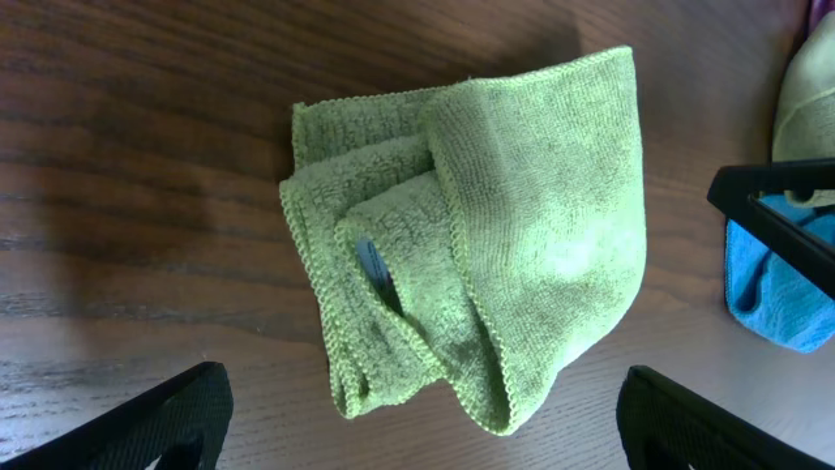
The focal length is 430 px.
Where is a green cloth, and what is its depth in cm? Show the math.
Pixel: (474, 174)
Endpoints: (449, 87), (511, 433)
Size in pixels = sqrt((511 - 449)**2 + (433 - 87)**2) = 352 px
Physical size ~ 11.9 cm
Depth = focal length * physical size / size in pixels = 430 * 11.9 / 352 = 14.5 cm
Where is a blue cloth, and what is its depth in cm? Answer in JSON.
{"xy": [778, 304], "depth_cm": 39.8}
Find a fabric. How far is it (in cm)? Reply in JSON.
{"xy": [804, 123], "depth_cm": 35.8}
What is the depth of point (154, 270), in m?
0.123
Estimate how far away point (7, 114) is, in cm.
10.3
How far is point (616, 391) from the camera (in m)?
0.272
